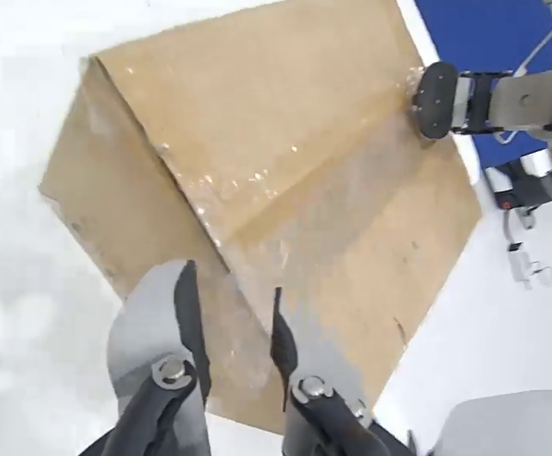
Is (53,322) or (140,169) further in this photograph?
(53,322)

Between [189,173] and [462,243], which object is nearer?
[189,173]

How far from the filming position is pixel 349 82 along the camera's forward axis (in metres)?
0.29

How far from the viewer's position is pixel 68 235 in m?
0.28

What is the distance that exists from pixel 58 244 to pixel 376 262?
0.24 metres

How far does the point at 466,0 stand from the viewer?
1.10 metres

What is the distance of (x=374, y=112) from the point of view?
1.003 ft

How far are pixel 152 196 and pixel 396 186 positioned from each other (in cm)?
19.6

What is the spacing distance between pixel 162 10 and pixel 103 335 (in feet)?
1.08

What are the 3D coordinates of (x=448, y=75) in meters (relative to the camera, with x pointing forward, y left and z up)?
(0.339, -0.143, 0.125)

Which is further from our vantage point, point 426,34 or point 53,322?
point 426,34

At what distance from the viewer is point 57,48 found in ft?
1.04

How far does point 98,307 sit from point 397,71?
0.32 metres

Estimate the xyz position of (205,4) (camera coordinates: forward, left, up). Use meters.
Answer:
(0.444, 0.080, 0.246)

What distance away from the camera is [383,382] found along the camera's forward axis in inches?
9.33

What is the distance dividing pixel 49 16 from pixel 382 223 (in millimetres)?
323

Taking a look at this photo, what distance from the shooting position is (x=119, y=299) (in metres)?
0.29

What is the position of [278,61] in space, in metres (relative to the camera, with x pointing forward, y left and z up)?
(0.242, -0.001, 0.100)

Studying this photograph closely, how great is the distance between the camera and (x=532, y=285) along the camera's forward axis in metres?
3.01

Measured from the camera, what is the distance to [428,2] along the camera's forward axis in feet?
3.81

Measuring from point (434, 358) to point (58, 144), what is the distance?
2.07 meters

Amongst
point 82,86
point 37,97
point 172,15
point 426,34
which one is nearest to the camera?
point 82,86

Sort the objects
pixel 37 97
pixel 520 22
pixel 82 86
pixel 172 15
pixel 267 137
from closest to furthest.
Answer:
pixel 82 86, pixel 267 137, pixel 37 97, pixel 172 15, pixel 520 22
